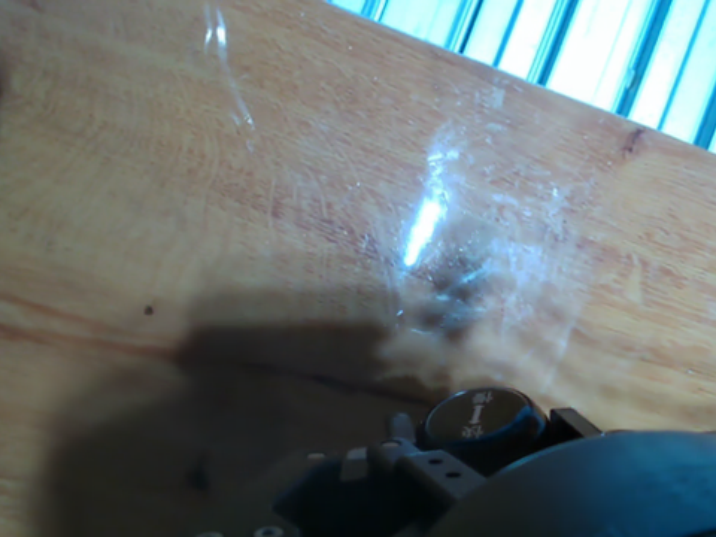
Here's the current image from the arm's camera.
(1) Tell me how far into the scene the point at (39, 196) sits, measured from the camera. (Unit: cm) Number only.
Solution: 33.6
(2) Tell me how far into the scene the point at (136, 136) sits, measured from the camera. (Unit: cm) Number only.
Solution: 33.7
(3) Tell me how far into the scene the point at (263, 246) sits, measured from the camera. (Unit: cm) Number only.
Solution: 33.8
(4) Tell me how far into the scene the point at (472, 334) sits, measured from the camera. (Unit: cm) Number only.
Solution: 34.1
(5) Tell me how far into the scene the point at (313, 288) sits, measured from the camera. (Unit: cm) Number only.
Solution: 33.9
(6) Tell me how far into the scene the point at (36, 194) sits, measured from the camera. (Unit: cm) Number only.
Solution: 33.6
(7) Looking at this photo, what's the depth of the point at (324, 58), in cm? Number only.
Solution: 33.9
